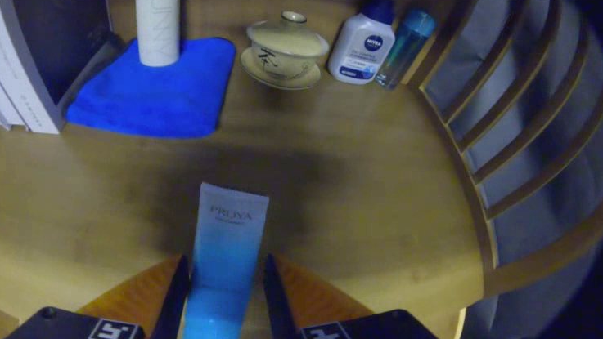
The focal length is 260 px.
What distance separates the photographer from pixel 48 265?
98 millimetres

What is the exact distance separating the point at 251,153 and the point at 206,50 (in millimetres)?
151

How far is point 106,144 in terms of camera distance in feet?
0.538

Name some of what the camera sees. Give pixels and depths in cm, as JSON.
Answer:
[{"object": "countertop", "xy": [48, 216], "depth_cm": 11.5}, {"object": "cloth", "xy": [155, 86], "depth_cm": 19.1}, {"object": "tube", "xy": [225, 265], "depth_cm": 11.9}]

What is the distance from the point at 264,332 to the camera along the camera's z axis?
0.426ft

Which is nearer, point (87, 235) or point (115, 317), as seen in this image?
point (115, 317)

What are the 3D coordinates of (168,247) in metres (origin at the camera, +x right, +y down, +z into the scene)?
(-0.079, 0.057, 0.141)

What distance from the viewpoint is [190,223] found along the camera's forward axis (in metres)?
0.155

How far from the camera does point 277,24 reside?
224 millimetres

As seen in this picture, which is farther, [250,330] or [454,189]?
[454,189]

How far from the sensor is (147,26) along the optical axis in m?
0.180

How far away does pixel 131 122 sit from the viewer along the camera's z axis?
17.3cm

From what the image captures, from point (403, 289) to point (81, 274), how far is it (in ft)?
0.741

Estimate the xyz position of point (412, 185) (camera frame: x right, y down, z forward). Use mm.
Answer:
(109, 18, 239)

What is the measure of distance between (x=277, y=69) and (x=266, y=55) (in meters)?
0.020

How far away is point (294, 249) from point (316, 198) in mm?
49

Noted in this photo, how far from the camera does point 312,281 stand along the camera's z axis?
11.5cm

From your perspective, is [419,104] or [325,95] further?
[419,104]
